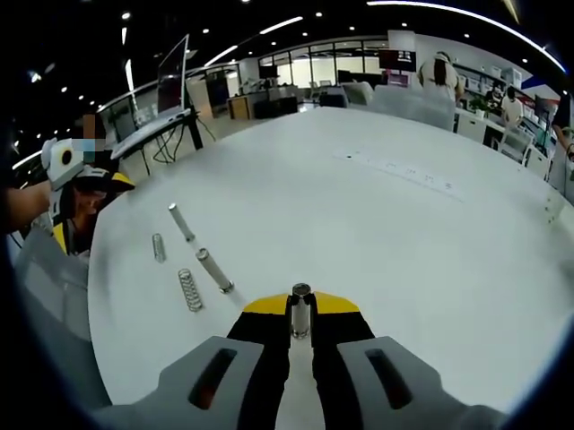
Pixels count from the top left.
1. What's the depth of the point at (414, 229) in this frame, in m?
The depth is 0.206 m.
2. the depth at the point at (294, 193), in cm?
About 29.7 cm from the camera.
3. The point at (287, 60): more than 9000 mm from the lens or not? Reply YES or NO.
NO
